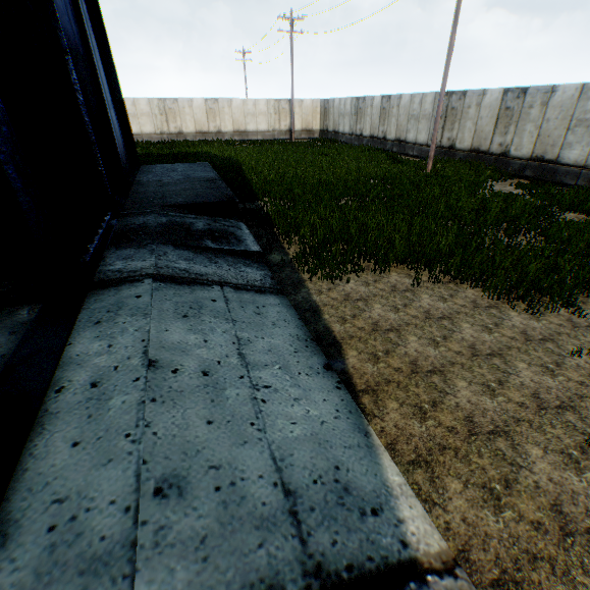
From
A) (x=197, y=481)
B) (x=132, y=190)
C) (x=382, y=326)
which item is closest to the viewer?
(x=197, y=481)

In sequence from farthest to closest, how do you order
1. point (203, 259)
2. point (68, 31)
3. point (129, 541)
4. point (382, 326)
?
point (68, 31), point (203, 259), point (382, 326), point (129, 541)

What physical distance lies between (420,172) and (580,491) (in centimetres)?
1470

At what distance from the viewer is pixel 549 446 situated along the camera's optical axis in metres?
3.22

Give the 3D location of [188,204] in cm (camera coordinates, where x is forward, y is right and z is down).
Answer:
(930, -299, -254)

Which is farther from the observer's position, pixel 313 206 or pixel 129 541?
pixel 313 206

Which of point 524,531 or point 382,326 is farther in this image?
point 382,326

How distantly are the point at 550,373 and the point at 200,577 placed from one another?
179 inches

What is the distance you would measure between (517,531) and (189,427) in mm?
2859

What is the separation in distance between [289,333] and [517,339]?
339 cm

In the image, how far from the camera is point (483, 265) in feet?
20.6

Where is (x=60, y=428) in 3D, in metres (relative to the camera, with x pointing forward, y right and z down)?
(2.74, -1.95, 1.11)

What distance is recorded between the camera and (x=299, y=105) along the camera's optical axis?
113 ft

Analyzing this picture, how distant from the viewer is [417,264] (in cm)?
682

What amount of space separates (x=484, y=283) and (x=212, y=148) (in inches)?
1001

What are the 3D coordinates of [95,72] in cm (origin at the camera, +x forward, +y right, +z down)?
(991, -586, -652)

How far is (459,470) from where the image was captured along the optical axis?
3031 mm

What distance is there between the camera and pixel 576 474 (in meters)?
2.97

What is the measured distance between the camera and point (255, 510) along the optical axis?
92.5 inches

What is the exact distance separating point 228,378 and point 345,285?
344 centimetres

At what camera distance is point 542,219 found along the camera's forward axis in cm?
925

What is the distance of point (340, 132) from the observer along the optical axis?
31808mm

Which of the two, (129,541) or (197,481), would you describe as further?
(197,481)
